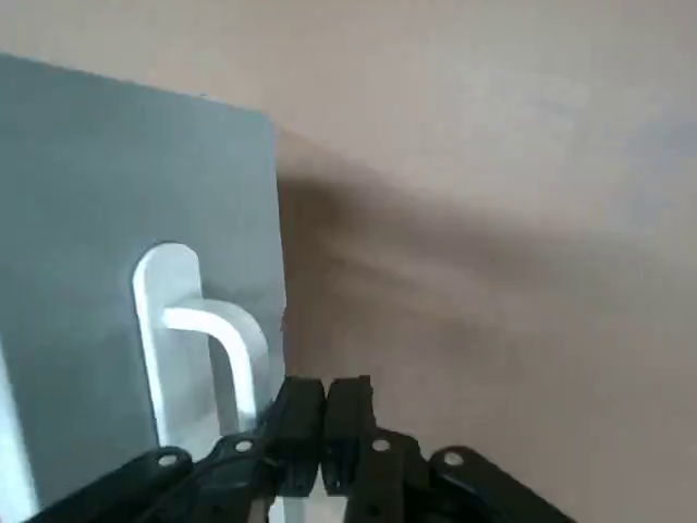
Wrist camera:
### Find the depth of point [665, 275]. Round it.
About 0.32 m from the camera.

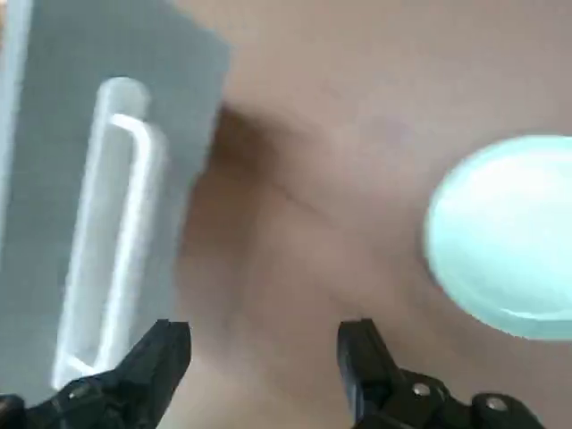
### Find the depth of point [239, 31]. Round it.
About 0.45 m from the camera.

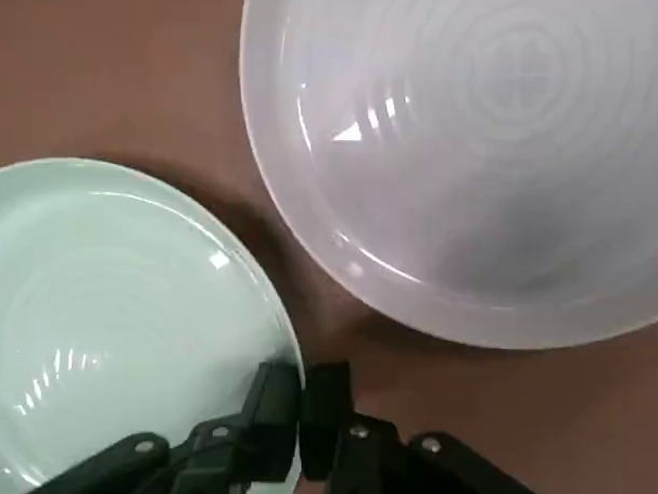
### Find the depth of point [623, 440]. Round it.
About 0.16 m from the camera.

